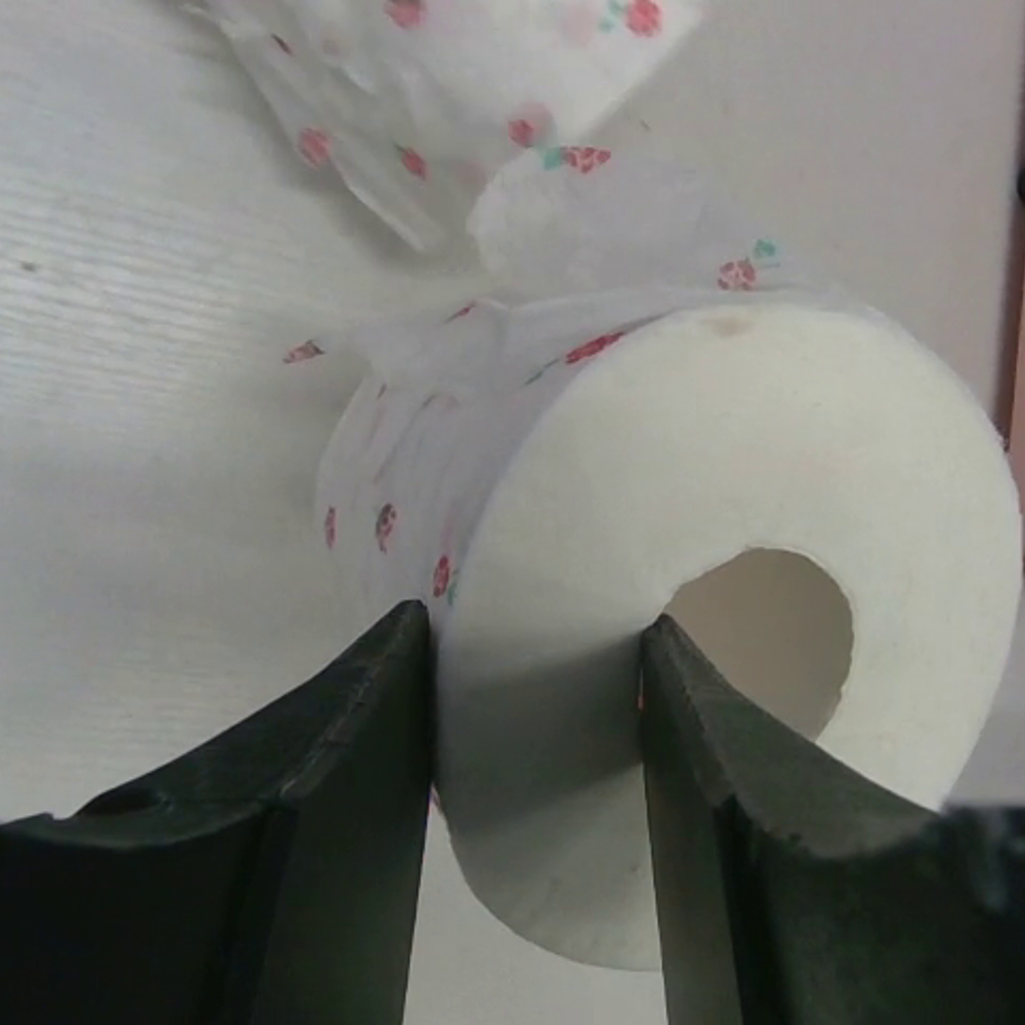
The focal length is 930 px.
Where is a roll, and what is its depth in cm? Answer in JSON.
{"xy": [673, 438], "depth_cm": 12.9}
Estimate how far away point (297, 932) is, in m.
0.072
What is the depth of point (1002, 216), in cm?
43.3
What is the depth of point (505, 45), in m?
0.214
